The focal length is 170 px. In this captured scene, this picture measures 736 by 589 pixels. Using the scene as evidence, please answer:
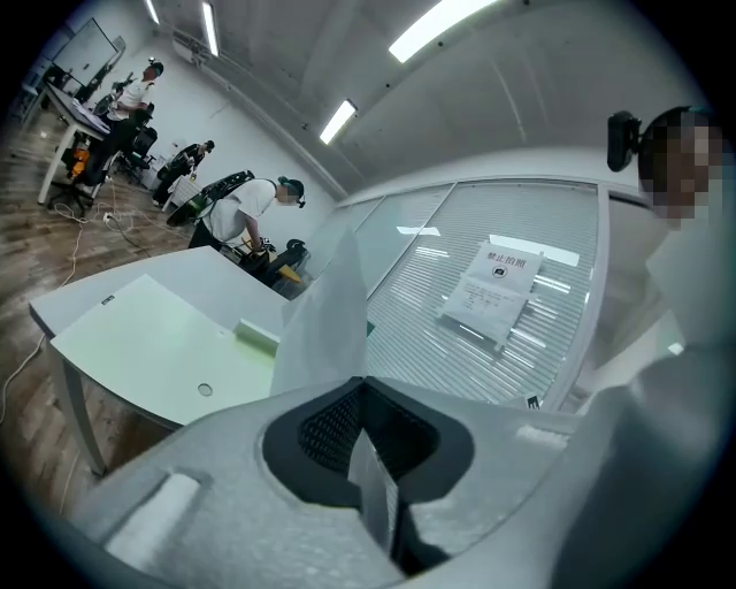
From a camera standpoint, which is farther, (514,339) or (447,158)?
(447,158)

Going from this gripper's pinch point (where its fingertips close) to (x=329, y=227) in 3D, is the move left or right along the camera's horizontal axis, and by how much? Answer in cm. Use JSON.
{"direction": "left", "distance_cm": 74.8}

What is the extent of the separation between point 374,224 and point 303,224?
288.5cm

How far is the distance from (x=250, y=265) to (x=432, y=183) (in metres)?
2.046

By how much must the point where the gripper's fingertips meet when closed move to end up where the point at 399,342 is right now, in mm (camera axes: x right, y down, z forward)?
(172, 209, 786)

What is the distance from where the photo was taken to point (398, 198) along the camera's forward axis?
1936mm

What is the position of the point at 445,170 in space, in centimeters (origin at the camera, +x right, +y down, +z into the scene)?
(86.7, -133.2, 156.5)

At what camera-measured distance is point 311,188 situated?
4.001 meters

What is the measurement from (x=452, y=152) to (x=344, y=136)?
2.744 metres

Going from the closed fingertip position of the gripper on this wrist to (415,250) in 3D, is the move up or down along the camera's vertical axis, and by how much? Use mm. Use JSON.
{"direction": "up", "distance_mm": 365}

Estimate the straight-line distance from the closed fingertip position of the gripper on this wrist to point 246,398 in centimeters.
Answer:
37.8

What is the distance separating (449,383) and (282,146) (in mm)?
5394

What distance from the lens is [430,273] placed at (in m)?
1.007

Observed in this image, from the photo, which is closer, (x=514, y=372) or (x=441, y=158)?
(x=514, y=372)

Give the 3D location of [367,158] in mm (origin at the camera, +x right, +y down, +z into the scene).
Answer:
(37, -3014, 3309)

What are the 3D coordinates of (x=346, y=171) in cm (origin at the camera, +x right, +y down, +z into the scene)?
(-47.1, -300.5, 378.6)

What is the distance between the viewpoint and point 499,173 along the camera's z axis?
1.001 metres

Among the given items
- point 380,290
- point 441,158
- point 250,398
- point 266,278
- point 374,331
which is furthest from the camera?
point 441,158

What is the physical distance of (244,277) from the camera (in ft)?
2.953

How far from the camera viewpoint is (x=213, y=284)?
1.893 feet

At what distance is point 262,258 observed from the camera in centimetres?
154.1

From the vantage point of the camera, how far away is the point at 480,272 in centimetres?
77.5

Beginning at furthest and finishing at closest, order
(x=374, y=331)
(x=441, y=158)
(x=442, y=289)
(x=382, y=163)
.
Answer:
(x=382, y=163) > (x=441, y=158) > (x=374, y=331) > (x=442, y=289)

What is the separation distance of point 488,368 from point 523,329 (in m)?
0.209

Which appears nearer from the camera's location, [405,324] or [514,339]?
[514,339]

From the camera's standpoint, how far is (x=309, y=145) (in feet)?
10.633

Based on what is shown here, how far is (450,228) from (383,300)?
26.99 inches
